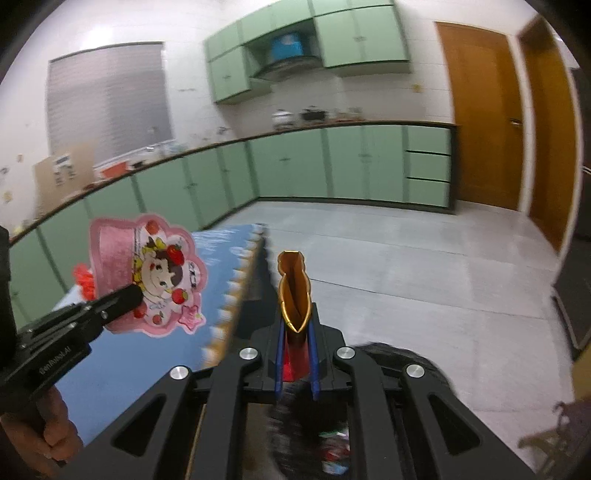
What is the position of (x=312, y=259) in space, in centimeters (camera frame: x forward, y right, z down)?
(137.2, 9.5, 4.3)

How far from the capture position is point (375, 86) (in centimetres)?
183.2

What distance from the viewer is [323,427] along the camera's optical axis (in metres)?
0.397

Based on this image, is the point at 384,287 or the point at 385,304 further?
the point at 384,287

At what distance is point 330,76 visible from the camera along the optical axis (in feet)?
6.498

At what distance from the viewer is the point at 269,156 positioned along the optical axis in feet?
7.554

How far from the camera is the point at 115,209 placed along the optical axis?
127.6 cm

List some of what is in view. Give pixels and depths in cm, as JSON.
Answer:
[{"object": "candy wrapper", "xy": [147, 273], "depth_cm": 15.1}]

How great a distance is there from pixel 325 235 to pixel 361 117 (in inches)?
47.67

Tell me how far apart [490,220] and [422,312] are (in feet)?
4.761

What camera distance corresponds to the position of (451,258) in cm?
114.4

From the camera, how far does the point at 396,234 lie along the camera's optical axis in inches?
58.66

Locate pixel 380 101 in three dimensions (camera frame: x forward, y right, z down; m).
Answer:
(1.900, 0.885, -1.597)

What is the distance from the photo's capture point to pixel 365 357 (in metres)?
0.077

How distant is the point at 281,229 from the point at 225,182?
2.915ft

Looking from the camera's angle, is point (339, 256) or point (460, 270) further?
point (339, 256)

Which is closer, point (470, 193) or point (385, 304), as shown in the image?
point (385, 304)

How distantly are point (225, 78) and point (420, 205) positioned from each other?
2667 mm
